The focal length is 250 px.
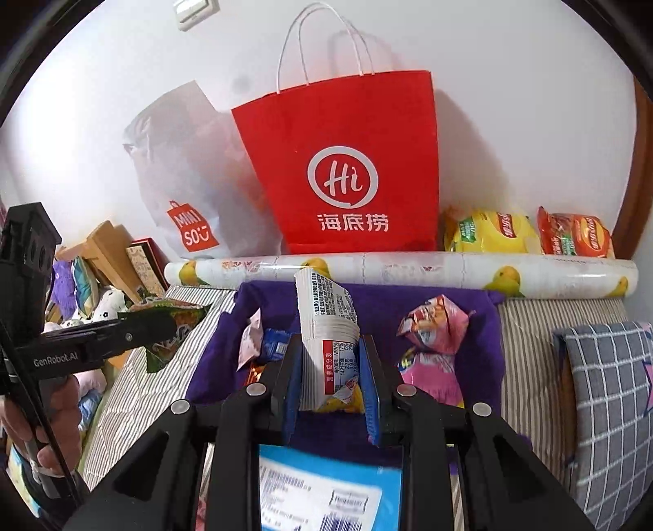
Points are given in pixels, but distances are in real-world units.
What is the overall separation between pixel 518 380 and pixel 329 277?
27.0cm

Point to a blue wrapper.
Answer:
(278, 346)

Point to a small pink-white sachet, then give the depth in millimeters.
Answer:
(251, 339), 287 millimeters

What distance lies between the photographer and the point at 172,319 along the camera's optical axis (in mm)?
145

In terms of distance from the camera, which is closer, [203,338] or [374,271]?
[374,271]

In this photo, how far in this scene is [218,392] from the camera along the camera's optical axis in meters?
0.26

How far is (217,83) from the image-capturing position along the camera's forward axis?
299mm

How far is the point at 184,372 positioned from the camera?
12.31 inches

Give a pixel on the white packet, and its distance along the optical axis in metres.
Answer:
[327,339], 0.111 metres

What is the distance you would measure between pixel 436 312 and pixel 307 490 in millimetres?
205

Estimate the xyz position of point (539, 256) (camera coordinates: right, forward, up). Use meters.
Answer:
(0.268, 0.242, 0.027)

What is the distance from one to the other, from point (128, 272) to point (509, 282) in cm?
105.9

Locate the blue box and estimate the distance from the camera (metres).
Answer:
[318,490], 0.142 metres

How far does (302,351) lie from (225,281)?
31.6cm

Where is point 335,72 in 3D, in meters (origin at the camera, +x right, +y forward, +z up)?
(0.006, 0.272, 0.293)

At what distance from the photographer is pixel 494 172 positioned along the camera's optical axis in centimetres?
31.7

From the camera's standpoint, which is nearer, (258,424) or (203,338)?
(258,424)

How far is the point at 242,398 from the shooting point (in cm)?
6.9

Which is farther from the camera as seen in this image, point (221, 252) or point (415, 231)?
point (221, 252)

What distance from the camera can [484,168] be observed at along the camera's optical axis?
319 mm

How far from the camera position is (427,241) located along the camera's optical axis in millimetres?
312
